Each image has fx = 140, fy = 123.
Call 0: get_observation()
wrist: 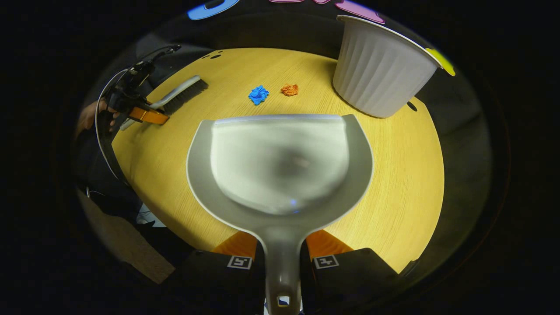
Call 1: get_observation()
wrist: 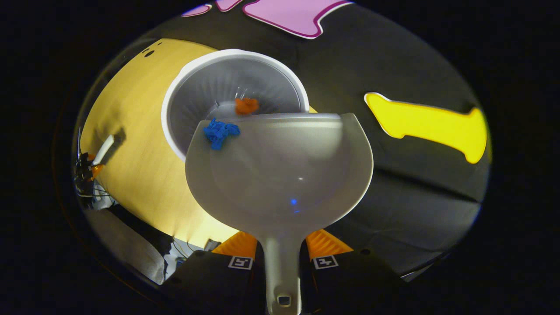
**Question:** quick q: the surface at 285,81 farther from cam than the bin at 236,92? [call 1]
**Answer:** no

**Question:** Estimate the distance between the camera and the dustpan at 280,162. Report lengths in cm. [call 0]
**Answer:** 16.8

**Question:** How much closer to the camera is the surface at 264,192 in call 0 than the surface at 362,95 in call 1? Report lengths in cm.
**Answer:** 6.8

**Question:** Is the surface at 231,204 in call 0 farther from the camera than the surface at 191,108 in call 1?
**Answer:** no

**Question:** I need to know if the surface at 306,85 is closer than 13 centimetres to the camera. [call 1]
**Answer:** no

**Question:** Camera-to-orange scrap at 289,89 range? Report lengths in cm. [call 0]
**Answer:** 26.7

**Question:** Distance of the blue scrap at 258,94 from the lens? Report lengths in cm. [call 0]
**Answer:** 25.9

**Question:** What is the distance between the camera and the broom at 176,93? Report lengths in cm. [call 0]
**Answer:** 24.0

